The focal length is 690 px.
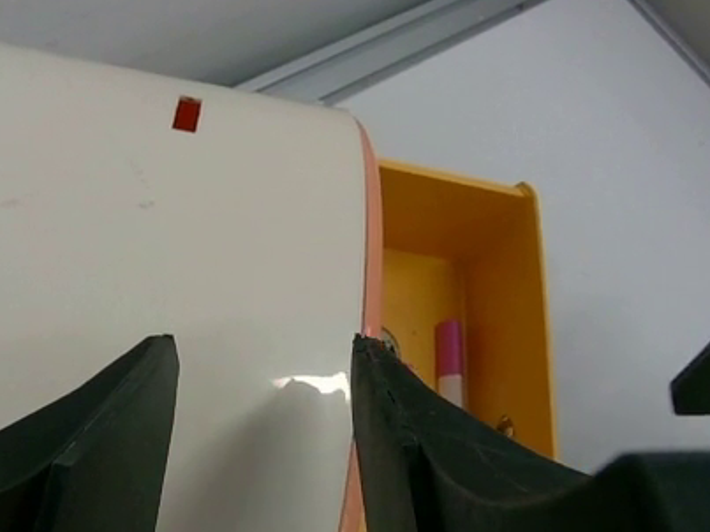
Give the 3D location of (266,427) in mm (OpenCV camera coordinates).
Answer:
(-22, 40, 169)

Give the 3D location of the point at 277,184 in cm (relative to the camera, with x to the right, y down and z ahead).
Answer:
(-2.3, -2.4, 19.8)

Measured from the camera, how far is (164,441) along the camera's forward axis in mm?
139

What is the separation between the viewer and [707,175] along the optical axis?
0.643 metres

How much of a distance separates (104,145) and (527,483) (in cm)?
15.5

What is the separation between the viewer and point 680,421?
524 mm

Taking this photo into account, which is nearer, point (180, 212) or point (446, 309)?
point (180, 212)

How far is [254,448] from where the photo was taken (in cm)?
16.7

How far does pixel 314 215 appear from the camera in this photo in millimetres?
194

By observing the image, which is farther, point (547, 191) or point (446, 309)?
point (547, 191)

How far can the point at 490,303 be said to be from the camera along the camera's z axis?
34.9cm

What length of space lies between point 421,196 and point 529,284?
0.209 ft

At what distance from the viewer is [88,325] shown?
0.536 ft

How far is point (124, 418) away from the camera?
0.340 feet

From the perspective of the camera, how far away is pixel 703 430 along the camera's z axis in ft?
1.729

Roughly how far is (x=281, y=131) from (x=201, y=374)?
0.084 m

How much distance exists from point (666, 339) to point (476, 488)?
534 millimetres

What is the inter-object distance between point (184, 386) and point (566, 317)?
414mm

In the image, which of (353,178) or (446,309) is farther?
(446,309)

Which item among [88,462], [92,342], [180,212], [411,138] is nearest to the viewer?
[88,462]

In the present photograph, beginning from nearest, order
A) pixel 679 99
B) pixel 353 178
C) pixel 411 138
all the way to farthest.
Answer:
1. pixel 353 178
2. pixel 411 138
3. pixel 679 99

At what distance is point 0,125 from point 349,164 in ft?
0.330

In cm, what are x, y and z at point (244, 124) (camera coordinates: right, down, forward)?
(-3.5, -4.4, 21.2)
